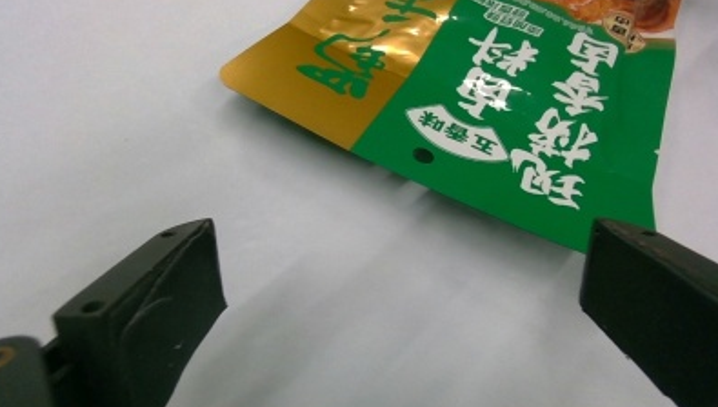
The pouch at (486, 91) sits 16.4 cm from the camera.
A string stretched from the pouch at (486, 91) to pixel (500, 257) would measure 6.9 cm.
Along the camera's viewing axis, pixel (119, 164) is 14.6 cm out.
